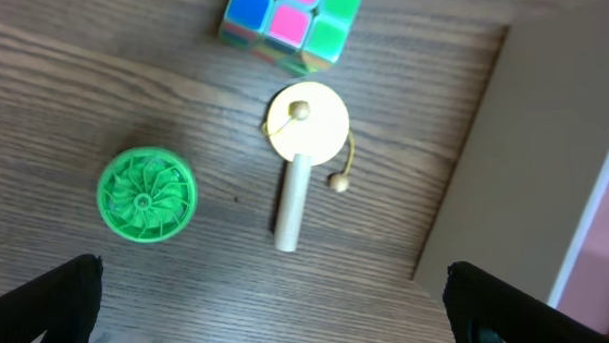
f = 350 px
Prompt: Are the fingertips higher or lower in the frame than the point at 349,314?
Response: In the frame, the fingertips appear higher than the point at 349,314.

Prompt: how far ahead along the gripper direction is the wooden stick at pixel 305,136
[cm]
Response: Roughly 12.2 centimetres ahead of the tips.

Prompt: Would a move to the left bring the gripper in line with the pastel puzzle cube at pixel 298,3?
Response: no

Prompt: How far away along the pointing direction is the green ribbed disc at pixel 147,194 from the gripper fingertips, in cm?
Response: Estimated 7.7 centimetres.

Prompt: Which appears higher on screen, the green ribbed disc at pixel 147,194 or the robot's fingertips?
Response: The green ribbed disc at pixel 147,194 is higher in the picture.

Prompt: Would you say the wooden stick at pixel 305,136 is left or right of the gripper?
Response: right

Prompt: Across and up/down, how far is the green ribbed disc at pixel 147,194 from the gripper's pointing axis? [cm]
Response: The sideways and vertical offset from the gripper's axis to the green ribbed disc at pixel 147,194 is 6.3 centimetres left and 2.6 centimetres down.

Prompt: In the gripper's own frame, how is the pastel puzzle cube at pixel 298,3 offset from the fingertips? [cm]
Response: It's 1.1 centimetres right, 6.1 centimetres up and 9.8 centimetres forward in the gripper's frame.

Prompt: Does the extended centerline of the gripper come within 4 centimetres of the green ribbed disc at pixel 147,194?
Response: no

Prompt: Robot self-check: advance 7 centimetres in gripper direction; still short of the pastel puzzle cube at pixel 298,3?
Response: yes

